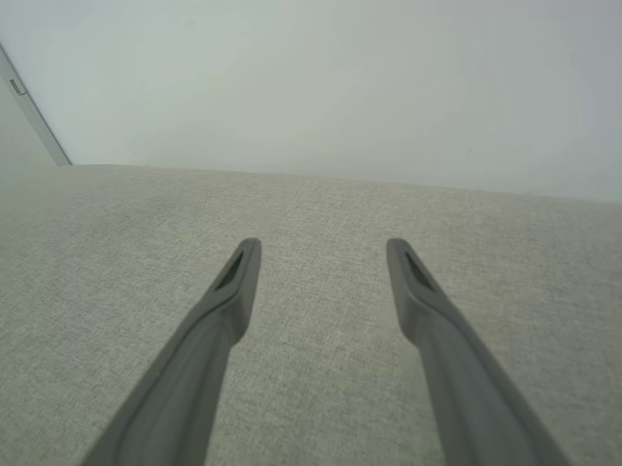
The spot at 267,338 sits 17 centimeters from the camera.
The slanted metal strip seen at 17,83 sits 71 centimeters from the camera.
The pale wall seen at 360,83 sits 43 centimeters from the camera.
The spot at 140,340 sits 18 centimeters from the camera.
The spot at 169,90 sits 57 centimeters from the camera.
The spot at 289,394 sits 14 centimeters from the camera.
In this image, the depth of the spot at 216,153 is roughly 61 centimeters.
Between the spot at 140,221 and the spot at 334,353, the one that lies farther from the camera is the spot at 140,221.
